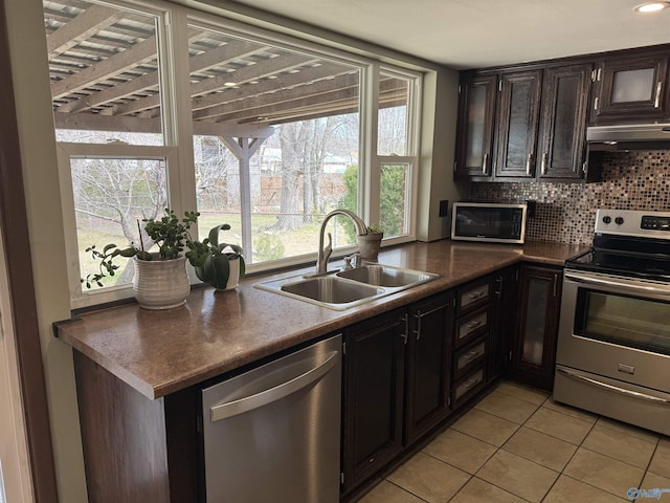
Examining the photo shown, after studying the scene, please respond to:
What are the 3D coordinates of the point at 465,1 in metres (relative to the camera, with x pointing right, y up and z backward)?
(0.57, 1.10, -2.04)

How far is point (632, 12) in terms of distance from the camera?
2158 mm

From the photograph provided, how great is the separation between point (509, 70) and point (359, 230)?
5.79 feet

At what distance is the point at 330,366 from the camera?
1744 mm

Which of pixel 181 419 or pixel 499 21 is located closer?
pixel 181 419

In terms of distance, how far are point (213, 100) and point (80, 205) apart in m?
0.80

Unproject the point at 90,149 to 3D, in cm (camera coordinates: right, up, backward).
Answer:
(-93, 39, -178)

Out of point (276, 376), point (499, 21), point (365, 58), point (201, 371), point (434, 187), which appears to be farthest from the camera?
point (434, 187)

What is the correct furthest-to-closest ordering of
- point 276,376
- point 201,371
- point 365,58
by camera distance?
point 365,58
point 276,376
point 201,371

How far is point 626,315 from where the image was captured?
2.59 metres

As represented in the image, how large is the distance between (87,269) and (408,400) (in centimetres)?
153

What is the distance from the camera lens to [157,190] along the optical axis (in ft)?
6.61

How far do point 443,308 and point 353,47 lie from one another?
155 centimetres

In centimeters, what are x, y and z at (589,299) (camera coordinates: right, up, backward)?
(148, -28, -270)

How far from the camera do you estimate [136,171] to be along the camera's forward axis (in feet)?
6.37

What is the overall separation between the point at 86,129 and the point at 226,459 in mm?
1317

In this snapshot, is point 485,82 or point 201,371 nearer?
point 201,371

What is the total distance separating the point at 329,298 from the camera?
243cm

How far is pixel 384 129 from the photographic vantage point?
3.20 m

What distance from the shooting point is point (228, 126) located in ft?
7.53

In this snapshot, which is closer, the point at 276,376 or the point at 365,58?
the point at 276,376

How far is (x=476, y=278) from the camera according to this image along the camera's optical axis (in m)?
2.62

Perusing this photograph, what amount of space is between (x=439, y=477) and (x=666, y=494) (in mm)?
997
